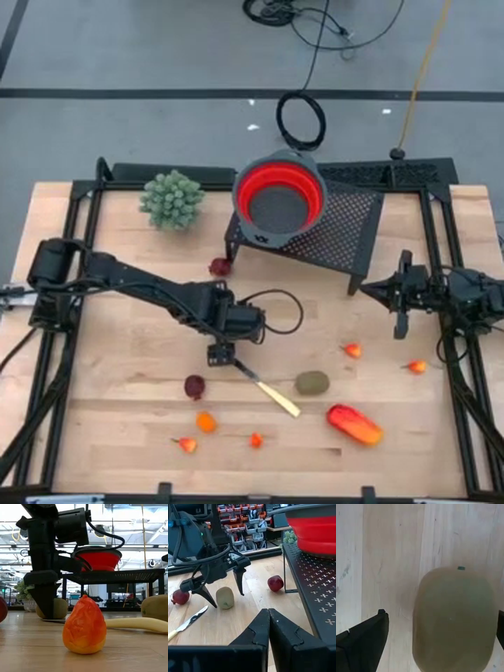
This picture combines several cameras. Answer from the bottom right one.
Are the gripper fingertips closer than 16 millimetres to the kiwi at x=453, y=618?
nope
